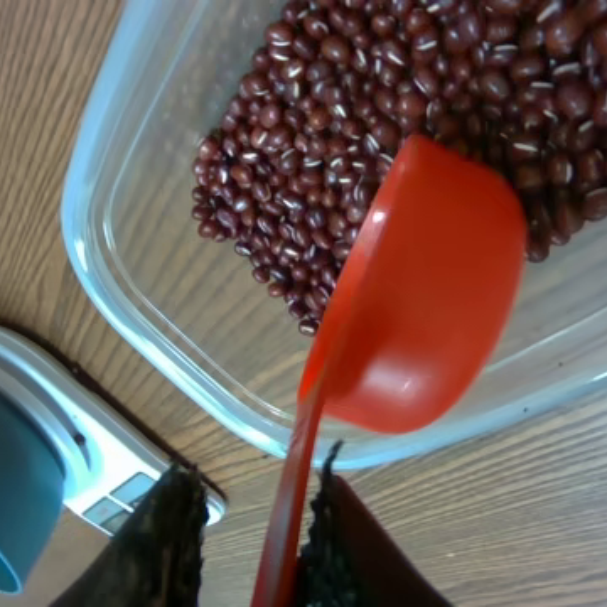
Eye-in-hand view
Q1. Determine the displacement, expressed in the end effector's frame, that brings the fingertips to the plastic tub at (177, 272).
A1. 1.6 in left, 0.9 in down, 6.5 in forward

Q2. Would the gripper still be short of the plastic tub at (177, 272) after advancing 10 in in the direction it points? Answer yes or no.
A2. no

